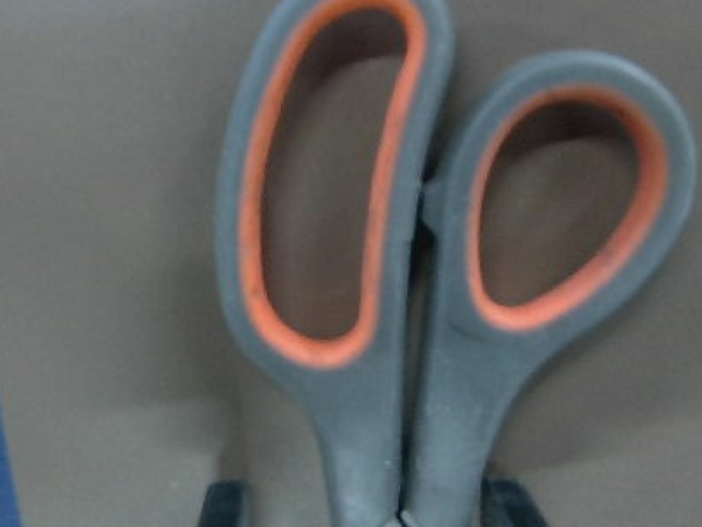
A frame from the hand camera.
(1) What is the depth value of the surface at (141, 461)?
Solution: Depth: 155 mm.
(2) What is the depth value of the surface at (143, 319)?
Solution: Depth: 150 mm.
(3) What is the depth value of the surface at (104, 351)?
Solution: Depth: 151 mm.
